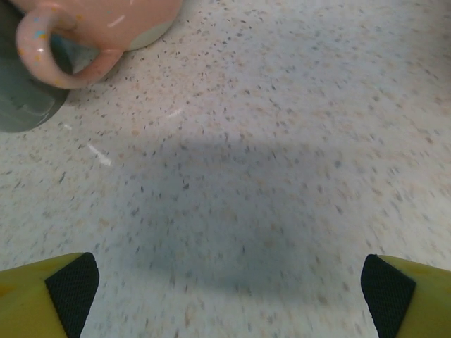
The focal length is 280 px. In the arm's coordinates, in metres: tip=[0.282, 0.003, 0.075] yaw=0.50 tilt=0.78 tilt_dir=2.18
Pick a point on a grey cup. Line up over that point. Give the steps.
Grey cup: at (21, 105)
Where the gripper would land: (241, 263)
Error right in the image ≈ -0.141 m
Error up in the image ≈ 0.096 m
Image right, in the arm's axes = (cos(yaw), sin(yaw)) = (cos(0.50), sin(0.50)) = (0.878, 0.479)
Image up, in the arm's axes = (-sin(yaw), cos(yaw)) = (-0.479, 0.878)
Move = error right × image right + error up × image up = -0.141 × (0.878, 0.479) + 0.096 × (-0.479, 0.878) = (-0.170, 0.017) m
Goal = tip + move = (0.282, 0.003) + (-0.170, 0.017) = (0.112, 0.020) m
Length of the move = √((-0.170)² + 0.017²) = 0.171 m
Lined up to begin with (within 0.02 m)? 0.171 ≥ 0.02, so no
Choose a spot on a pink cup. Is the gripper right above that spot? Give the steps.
Pink cup: at (99, 28)
Where the gripper would land: (241, 263)
Error right in the image ≈ -0.077 m
Error up in the image ≈ 0.129 m
Image right, in the arm's axes = (cos(yaw), sin(yaw)) = (cos(0.50), sin(0.50)) = (0.878, 0.479)
Image up, in the arm's axes = (-sin(yaw), cos(yaw)) = (-0.479, 0.878)
Move = error right × image right + error up × image up = -0.077 × (0.878, 0.479) + 0.129 × (-0.479, 0.878) = (-0.129, 0.076) m
Goal = tip + move = (0.282, 0.003) + (-0.129, 0.076) = (0.153, 0.079) m
Length of the move = √((-0.129)² + 0.076²) = 0.150 m
Lined up (within 0.02 m)? 0.150 ≥ 0.02, so no
